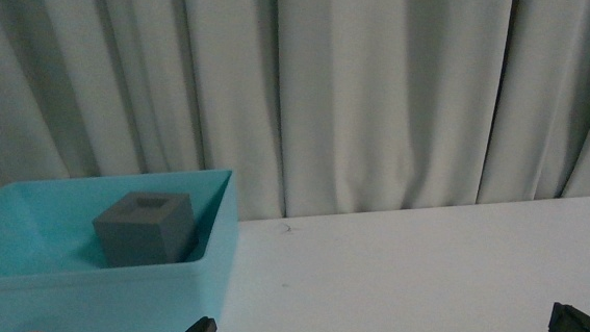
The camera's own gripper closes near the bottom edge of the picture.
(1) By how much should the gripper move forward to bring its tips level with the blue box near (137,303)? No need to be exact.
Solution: Roughly 25cm.
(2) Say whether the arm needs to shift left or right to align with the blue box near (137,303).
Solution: That's left.
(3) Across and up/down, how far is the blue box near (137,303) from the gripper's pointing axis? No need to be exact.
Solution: Move the gripper 21cm left and 21cm down.
